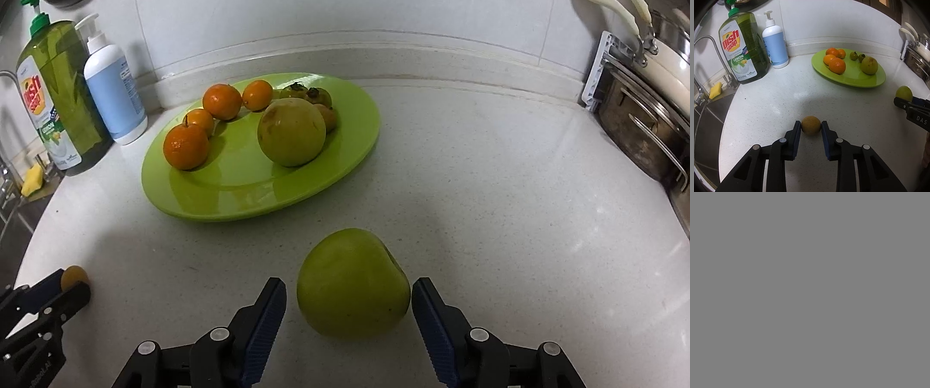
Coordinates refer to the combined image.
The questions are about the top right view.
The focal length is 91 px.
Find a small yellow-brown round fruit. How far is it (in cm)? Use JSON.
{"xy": [811, 127], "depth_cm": 11.1}
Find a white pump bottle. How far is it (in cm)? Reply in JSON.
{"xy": [775, 44], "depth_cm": 19.4}
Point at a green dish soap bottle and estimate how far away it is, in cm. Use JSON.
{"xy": [742, 50], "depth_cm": 15.0}
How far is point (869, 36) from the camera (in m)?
0.271
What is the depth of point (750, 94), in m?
0.194
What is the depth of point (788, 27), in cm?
23.0
